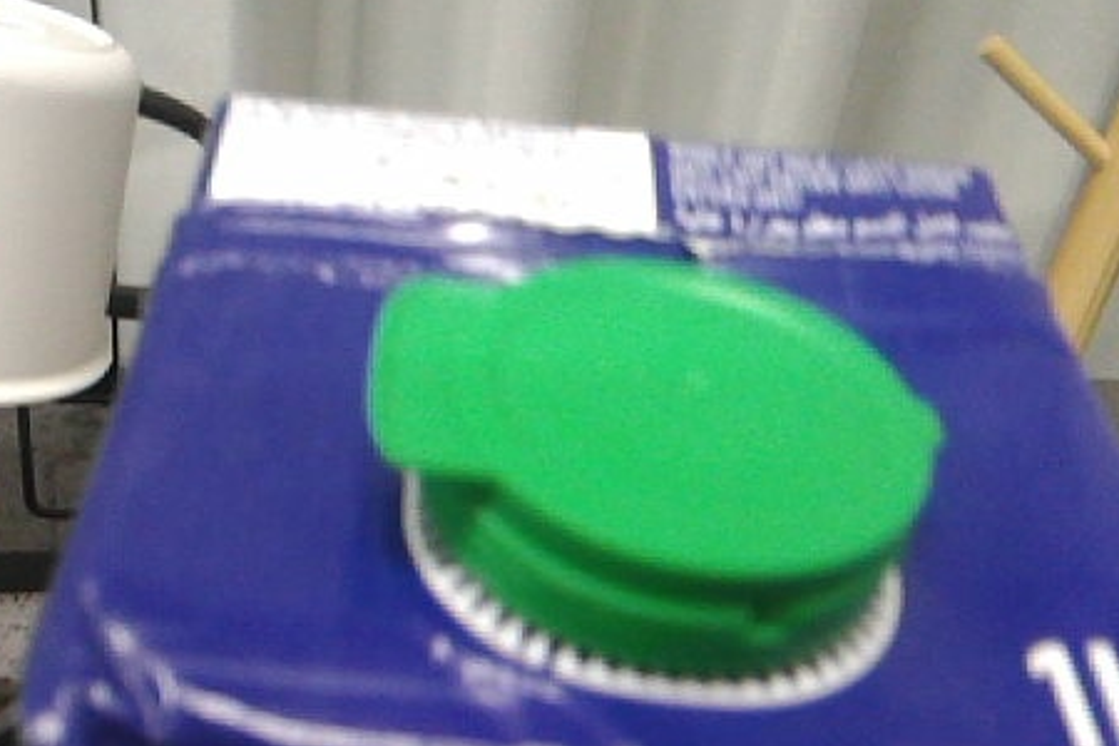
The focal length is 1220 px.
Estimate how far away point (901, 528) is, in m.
0.07
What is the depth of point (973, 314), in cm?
9.9
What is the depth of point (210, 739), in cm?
6.3
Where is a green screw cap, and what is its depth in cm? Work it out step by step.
Position in the image: (672, 463)
Edges: (371, 373), (905, 541)
Size in the image = √((905 - 371)² + (541 - 373)²) = 560 px
True size ≈ 3.2 cm
Depth = focal length × true size / size in the image = 1220 × 3.2 / 560 = 7.0 cm
